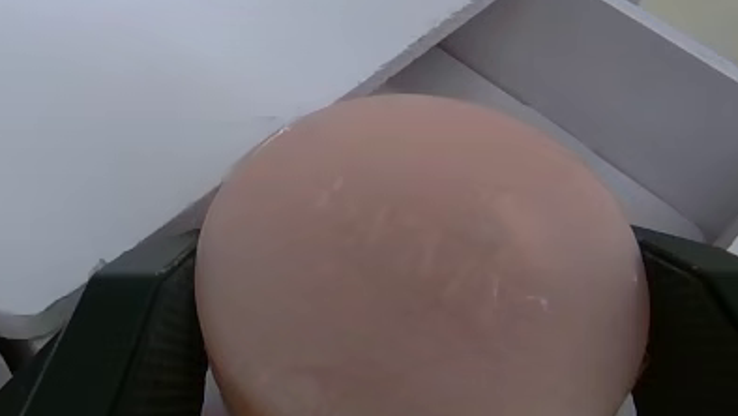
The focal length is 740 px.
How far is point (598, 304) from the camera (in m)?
0.09
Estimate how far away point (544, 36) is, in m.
0.18
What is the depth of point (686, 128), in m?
0.16
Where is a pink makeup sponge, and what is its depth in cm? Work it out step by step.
Pixel: (420, 289)
Endpoints: (210, 357), (637, 250)
Apparent size = √((637 - 210)² + (357 - 250)²) = 440 px
Actual size ≈ 5.4 cm
Distance = focal length · actual size / apparent size = 740 · 5.4 / 440 = 9.1 cm
